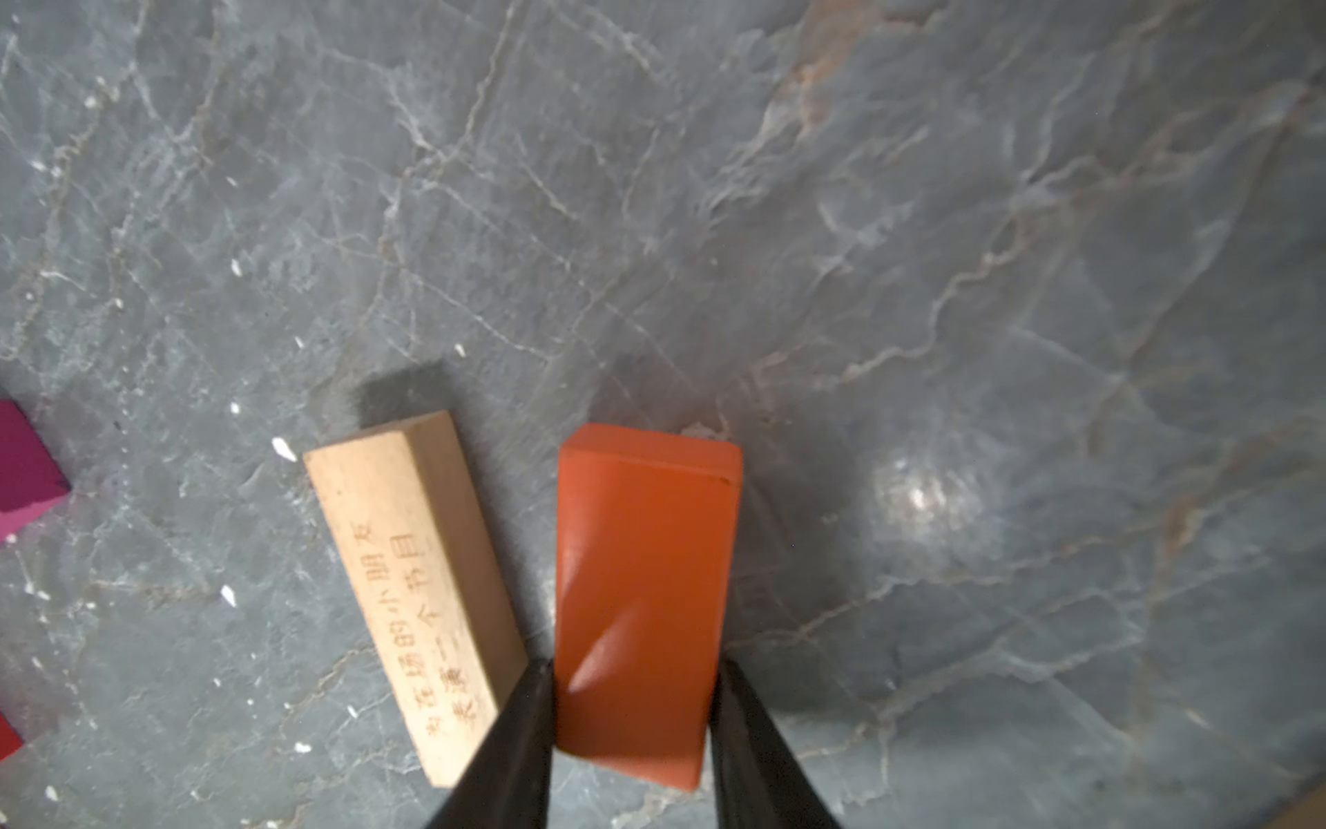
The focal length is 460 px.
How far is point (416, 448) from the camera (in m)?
0.09
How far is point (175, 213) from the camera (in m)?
0.10
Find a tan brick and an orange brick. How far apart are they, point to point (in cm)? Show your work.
Tan brick: at (401, 560), depth: about 9.2 cm
Orange brick: at (646, 574), depth: about 7.7 cm
Offset across the image: about 4.8 cm
Depth offset = 9.2 - 7.7 = 1.5 cm
Total distance = sqrt(offset across the image^2 + depth offset^2) = sqrt(4.8^2 + 1.5^2) = 5.0 cm
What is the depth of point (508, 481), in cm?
9.9
